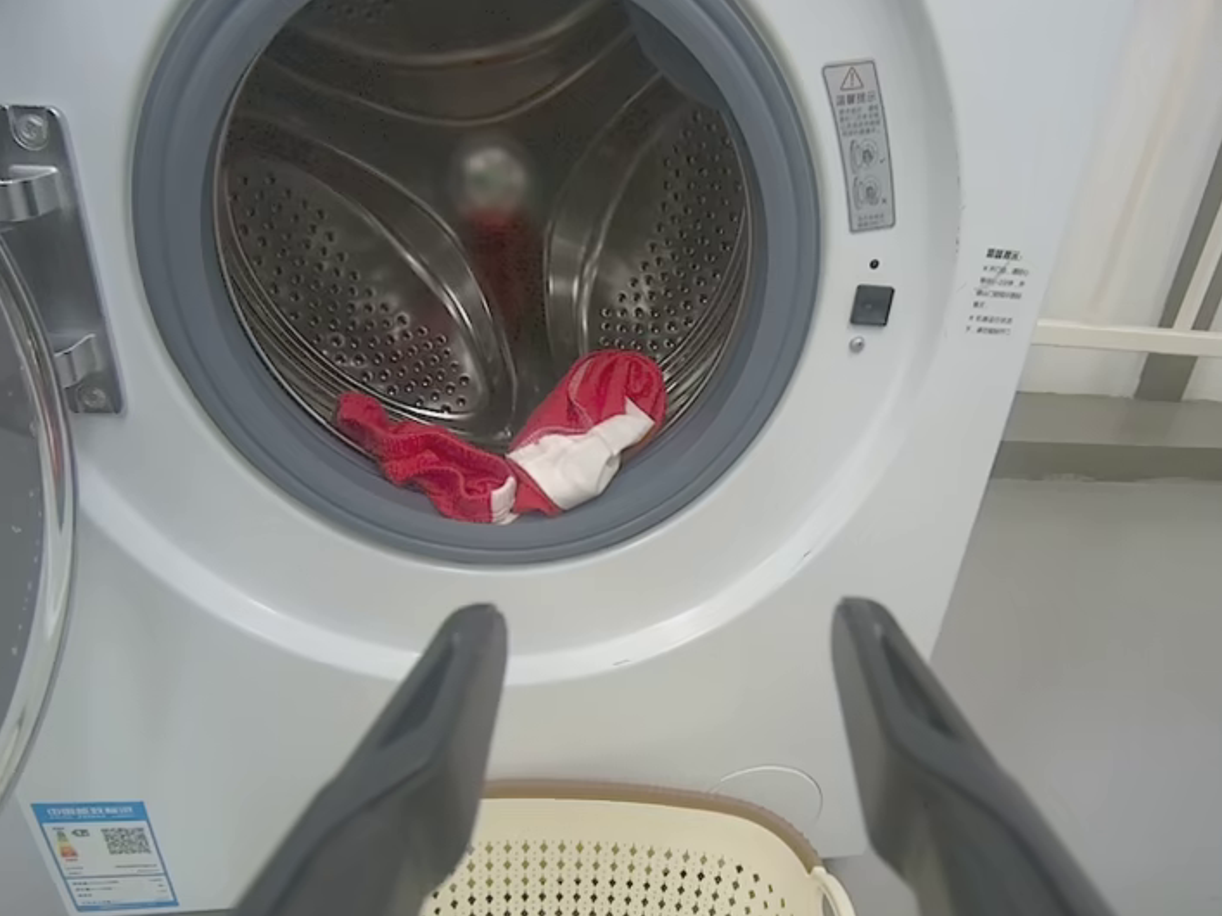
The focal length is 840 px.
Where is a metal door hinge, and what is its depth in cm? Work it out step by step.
Position in the image: (31, 199)
Endpoints: (11, 106), (77, 412)
Apparent size = √((77 − 11)² + (412 − 106)²) = 313 px
Actual size ≈ 14.1 cm
Distance = focal length × actual size ÷ apparent size = 840 × 14.1 ÷ 313 = 37.8 cm
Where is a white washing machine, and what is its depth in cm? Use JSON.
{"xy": [92, 116], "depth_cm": 35.3}
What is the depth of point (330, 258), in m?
0.710
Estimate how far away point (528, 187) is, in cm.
72.6
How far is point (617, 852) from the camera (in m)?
0.571
